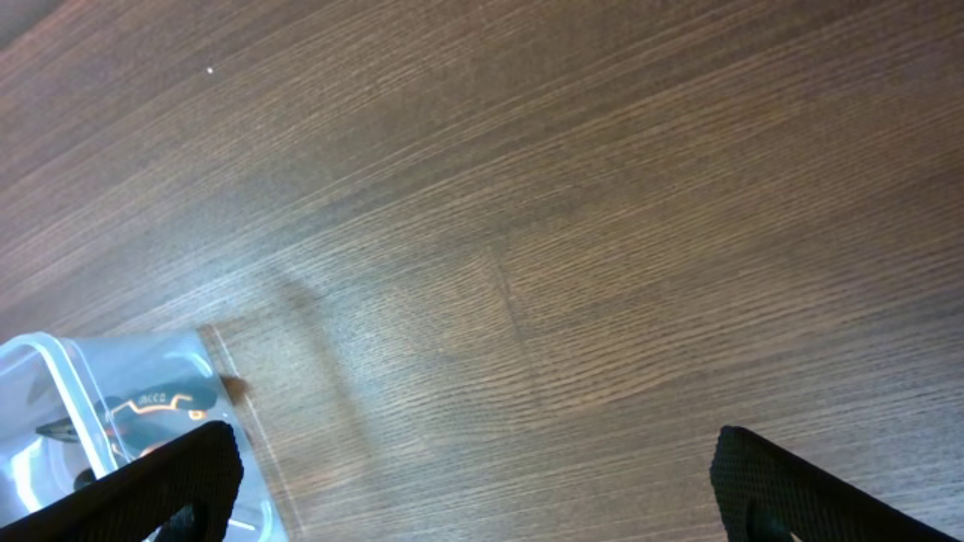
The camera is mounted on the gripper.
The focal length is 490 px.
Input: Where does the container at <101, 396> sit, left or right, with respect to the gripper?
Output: left
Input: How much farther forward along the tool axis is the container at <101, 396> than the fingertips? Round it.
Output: 11 centimetres
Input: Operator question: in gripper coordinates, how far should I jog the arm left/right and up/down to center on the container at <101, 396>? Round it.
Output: left by 18 centimetres, then down by 8 centimetres
